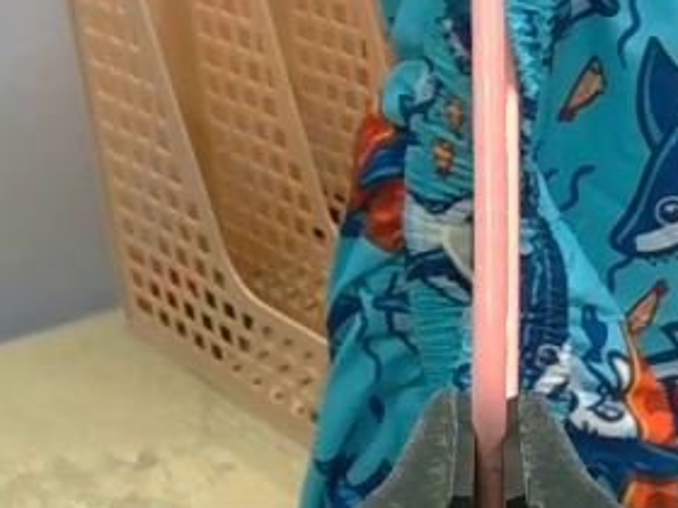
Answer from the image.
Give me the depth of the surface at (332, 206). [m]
0.835 m, roughly.

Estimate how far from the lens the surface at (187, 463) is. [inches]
Its depth is about 26.1 in.

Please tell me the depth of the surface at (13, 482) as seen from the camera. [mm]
It's about 658 mm away.

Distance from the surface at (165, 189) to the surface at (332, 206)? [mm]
They're about 180 mm apart.

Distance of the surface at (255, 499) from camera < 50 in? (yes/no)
Yes

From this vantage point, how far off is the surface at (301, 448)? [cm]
It's roughly 66.6 cm from the lens.

